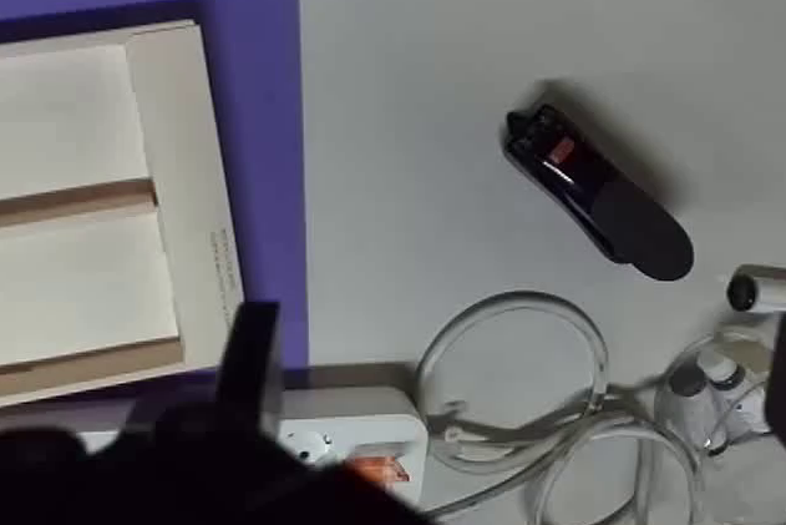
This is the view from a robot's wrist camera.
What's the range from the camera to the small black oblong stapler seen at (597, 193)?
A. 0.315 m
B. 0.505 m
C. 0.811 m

B

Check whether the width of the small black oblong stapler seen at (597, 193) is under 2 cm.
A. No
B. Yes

A

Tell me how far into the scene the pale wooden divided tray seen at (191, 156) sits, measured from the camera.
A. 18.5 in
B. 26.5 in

A

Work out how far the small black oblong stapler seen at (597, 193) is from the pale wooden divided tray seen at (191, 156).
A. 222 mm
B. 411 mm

A

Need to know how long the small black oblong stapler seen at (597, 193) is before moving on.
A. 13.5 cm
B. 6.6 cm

A

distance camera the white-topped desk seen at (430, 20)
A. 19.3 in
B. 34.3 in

A

